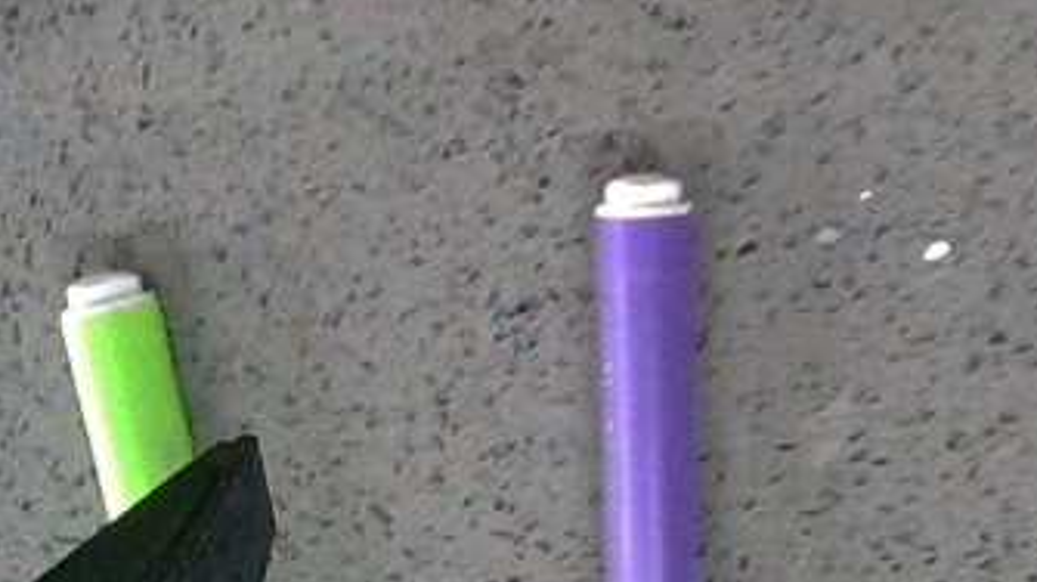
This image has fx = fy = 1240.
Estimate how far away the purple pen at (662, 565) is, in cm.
19.5
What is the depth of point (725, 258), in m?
0.20
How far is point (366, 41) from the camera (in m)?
0.21
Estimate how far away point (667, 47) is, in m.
0.20
